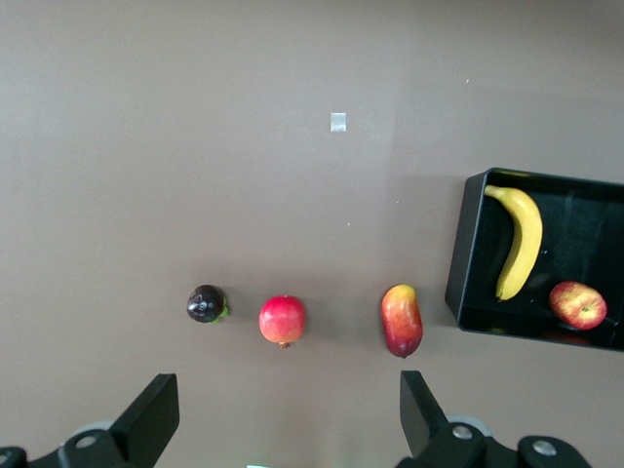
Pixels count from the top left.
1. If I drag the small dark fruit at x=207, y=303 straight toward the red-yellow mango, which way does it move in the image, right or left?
Right
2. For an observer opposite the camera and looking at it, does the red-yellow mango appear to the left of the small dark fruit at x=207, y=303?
Yes
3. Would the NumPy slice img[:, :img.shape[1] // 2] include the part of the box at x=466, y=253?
No
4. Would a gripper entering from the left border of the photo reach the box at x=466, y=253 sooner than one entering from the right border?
No
